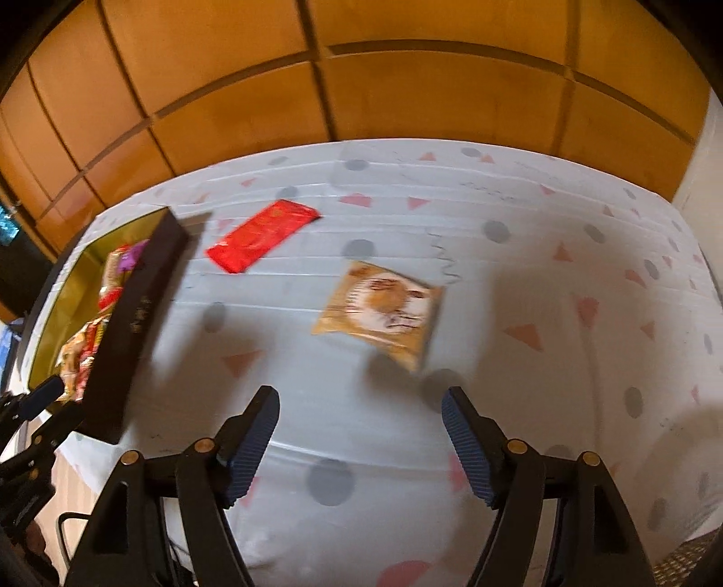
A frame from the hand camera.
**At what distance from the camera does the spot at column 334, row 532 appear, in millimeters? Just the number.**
133

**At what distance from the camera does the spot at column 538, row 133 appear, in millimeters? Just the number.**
312

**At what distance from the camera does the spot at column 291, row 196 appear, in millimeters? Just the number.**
307

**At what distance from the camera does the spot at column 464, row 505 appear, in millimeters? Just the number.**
133

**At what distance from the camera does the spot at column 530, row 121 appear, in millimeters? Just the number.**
299

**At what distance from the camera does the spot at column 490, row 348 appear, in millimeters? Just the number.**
187

